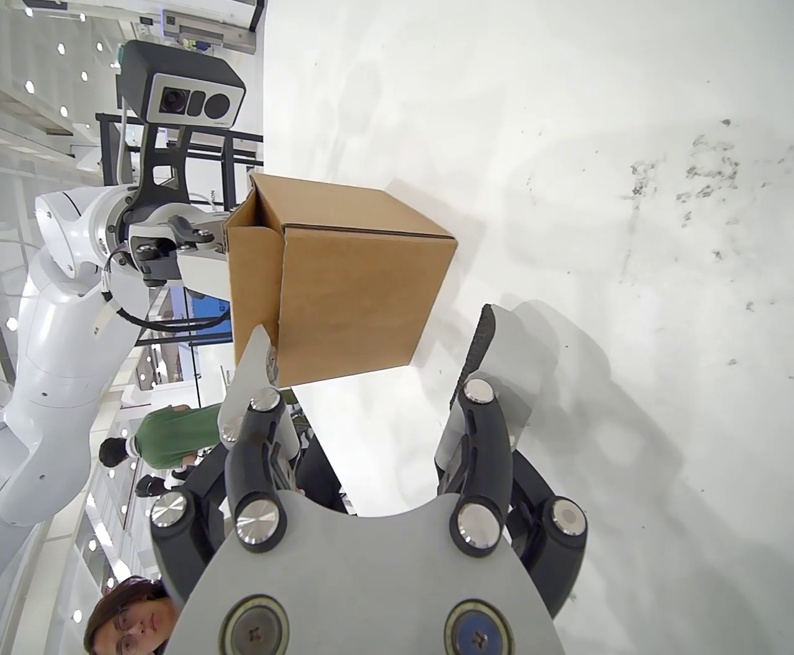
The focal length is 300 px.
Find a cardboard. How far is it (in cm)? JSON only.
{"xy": [340, 271], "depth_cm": 12.5}
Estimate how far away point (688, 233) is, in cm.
6.8
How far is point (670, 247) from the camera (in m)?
0.072
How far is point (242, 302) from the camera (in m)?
0.121
